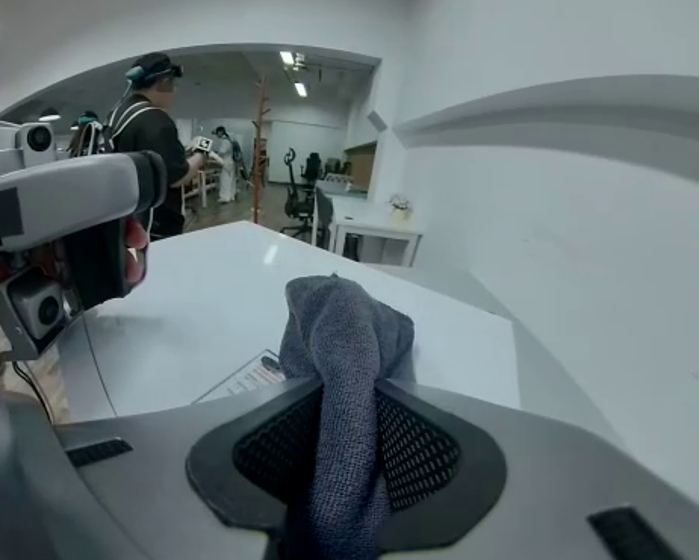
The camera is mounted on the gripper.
Query: Which lies at the greater depth: the spot at pixel x=395, y=409 or the spot at pixel x=498, y=170? Answer in JSON.
Result: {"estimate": "spot at pixel x=498, y=170"}
Query: In the actual world, the cloth at x=345, y=332 is how far from the spot at pixel x=425, y=304, in centimetres? Answer in JSON.
Result: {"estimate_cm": 15.7}
